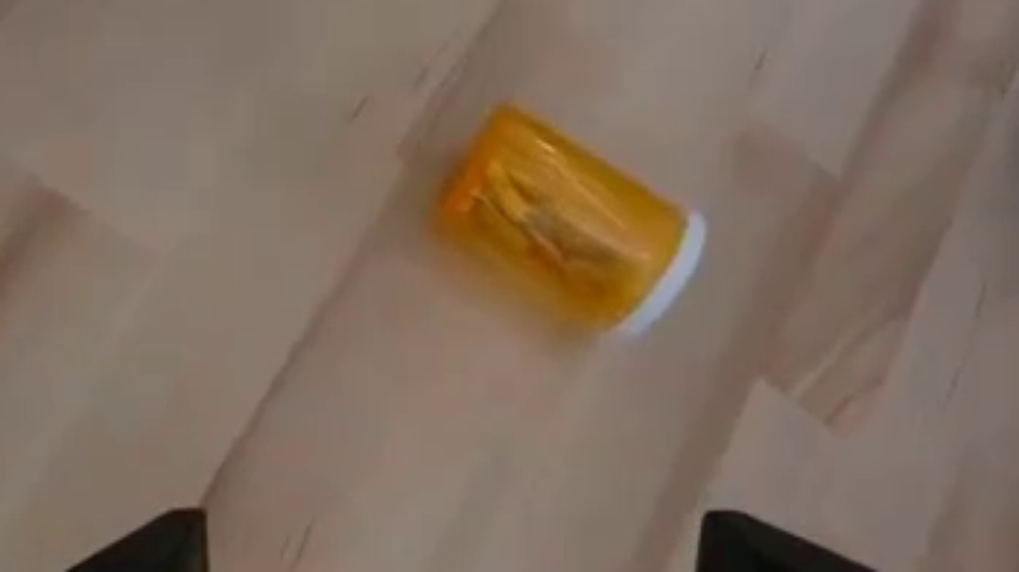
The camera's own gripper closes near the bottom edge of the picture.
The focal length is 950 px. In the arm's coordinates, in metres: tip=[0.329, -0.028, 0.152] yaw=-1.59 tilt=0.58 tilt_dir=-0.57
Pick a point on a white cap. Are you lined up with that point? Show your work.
White cap: at (687, 255)
Spot straight below the gripper: (230, 539)
Error right in the picture ~ 0.117 m
Error up in the picture ~ 0.077 m
Picture right, in the arm's axes = (cos(yaw), sin(yaw)) = (cos(-1.59), sin(-1.59)) = (-0.019, -1.000)
Picture up, in the arm's axes = (-sin(yaw), cos(yaw)) = (1.000, -0.019)
Move = error right * picture right + error up * picture up = 0.117 * (-0.019, -1.000) + 0.077 * (1.000, -0.019) = (0.075, -0.118) m
Target = tip + move = (0.329, -0.028) + (0.075, -0.118) = (0.404, -0.146) m
Length of the move = sqrt(0.075**2 + (-0.118)**2) = 0.140 m
Lined up (within 0.02 m)? 0.140 >= 0.02, so no
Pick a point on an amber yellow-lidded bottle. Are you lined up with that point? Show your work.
Amber yellow-lidded bottle: at (544, 211)
Spot straight below the gripper: (230, 539)
Error right in the picture ~ 0.077 m
Error up in the picture ~ 0.090 m
Picture right, in the arm's axes = (cos(yaw), sin(yaw)) = (cos(-1.59), sin(-1.59)) = (-0.019, -1.000)
Picture up, in the arm's axes = (-sin(yaw), cos(yaw)) = (1.000, -0.019)
Move = error right * picture right + error up * picture up = 0.077 * (-0.019, -1.000) + 0.090 * (1.000, -0.019) = (0.089, -0.079) m
Target = tip + move = (0.329, -0.028) + (0.089, -0.079) = (0.418, -0.107) m
Length of the move = sqrt(0.089**2 + (-0.079)**2) = 0.119 m
Lined up (within 0.02 m)? 0.119 >= 0.02, so no
